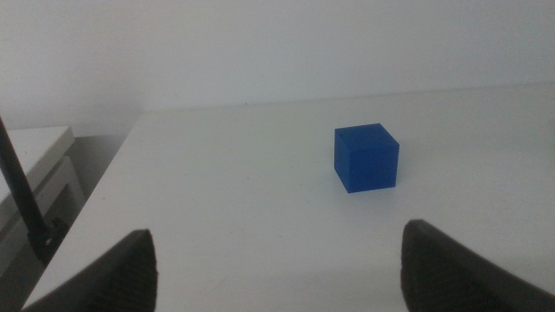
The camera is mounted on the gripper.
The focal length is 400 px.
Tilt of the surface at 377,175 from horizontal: 86 deg
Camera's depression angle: 30 deg
